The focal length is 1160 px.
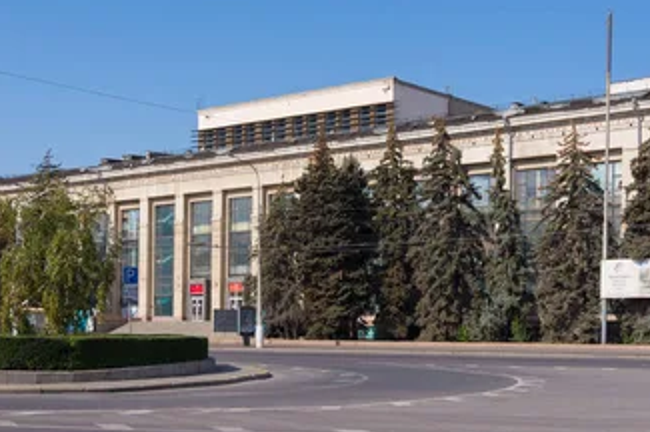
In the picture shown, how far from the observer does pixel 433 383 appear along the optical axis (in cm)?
2927

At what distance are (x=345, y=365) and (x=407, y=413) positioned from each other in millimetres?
19133

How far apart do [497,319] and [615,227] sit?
310 inches

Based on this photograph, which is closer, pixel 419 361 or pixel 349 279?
pixel 419 361

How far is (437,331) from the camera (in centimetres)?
6245

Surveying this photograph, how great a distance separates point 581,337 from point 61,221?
31.8 m

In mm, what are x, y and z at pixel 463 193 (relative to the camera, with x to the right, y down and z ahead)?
(7782, -1298, 65109)

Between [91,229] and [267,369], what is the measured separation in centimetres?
665

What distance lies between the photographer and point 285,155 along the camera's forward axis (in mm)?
79242

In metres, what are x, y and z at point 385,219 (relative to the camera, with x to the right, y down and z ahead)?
(3.46, 0.17, 66.66)

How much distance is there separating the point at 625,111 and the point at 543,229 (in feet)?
26.9

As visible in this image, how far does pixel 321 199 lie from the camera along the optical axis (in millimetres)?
67402

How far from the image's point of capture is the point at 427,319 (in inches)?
2485

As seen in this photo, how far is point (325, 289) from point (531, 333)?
39.7ft

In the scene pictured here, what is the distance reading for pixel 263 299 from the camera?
70.0 m

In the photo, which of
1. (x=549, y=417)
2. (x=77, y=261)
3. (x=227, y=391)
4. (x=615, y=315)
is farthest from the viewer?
(x=615, y=315)

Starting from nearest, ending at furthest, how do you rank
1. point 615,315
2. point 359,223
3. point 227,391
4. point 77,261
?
point 227,391, point 77,261, point 615,315, point 359,223

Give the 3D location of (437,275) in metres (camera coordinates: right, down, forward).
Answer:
(6.05, 3.18, 62.54)

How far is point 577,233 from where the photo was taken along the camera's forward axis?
58.2m

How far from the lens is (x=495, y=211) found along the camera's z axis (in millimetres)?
62228

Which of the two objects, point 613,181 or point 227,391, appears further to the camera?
point 613,181

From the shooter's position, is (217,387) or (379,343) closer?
(217,387)

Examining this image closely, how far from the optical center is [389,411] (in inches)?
805
